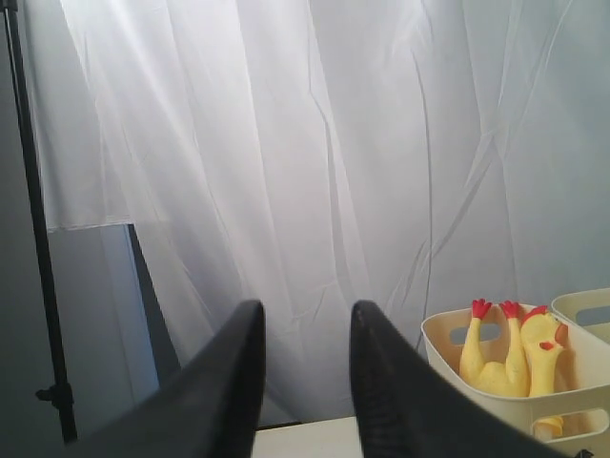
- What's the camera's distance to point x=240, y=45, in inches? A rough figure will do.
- It's about 31 inches away.
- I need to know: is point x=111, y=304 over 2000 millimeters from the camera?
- No
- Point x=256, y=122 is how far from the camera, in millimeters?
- Roughly 801 millimeters from the viewpoint.
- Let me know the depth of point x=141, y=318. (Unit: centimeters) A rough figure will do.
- I'd say 107 centimeters.
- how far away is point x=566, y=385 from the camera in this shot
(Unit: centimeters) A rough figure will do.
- Roughly 60 centimeters.
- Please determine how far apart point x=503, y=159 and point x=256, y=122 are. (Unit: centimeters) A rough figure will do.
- Around 42 centimeters, point to point.
